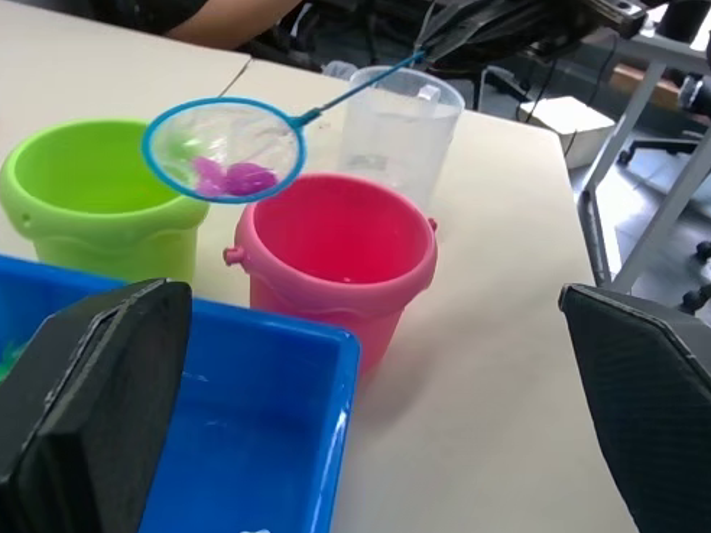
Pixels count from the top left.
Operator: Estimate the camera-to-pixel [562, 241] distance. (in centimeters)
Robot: 53.2cm
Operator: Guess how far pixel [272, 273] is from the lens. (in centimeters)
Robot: 28.9cm
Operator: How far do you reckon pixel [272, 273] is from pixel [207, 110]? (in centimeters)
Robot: 9.1cm
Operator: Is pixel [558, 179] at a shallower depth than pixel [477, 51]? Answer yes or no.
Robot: No
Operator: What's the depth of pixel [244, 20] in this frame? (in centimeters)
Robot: 85.0cm
